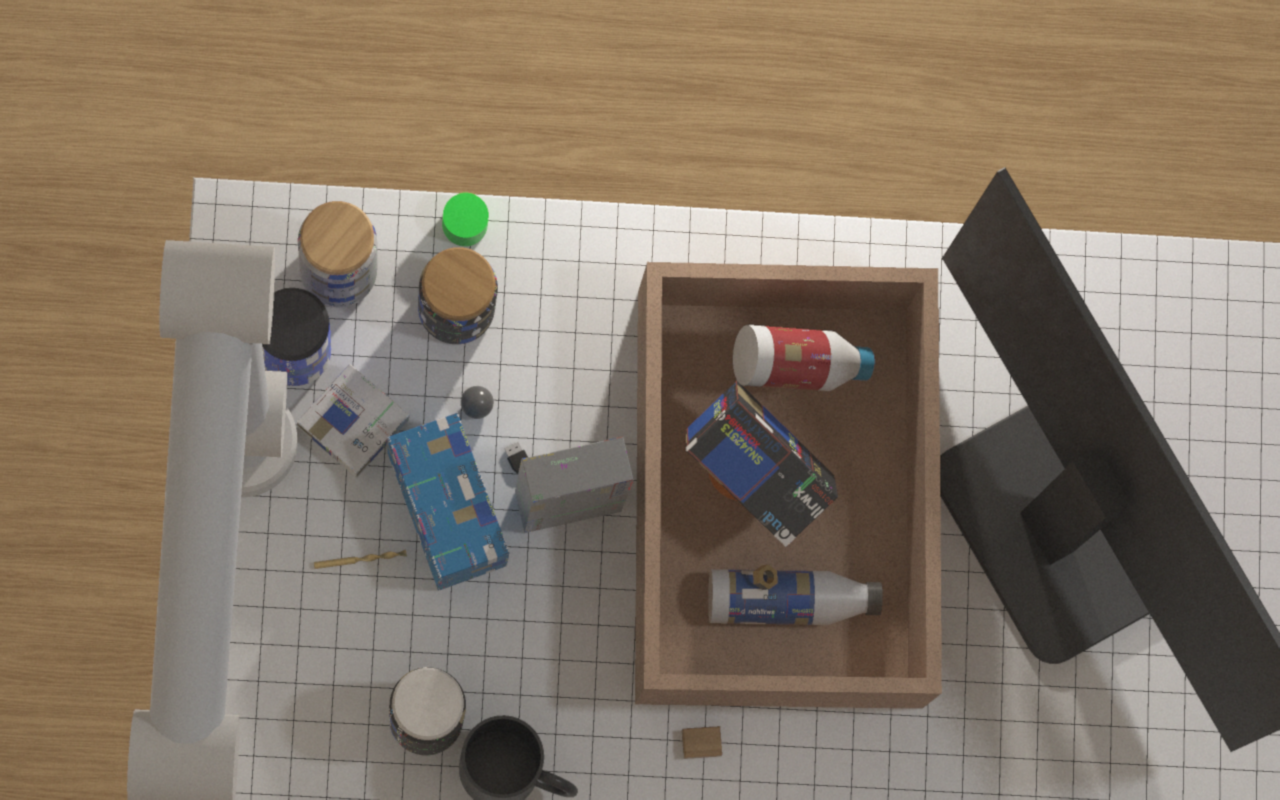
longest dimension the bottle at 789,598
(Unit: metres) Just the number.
0.16
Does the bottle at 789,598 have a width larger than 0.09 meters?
No.
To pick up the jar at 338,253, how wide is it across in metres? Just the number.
0.07
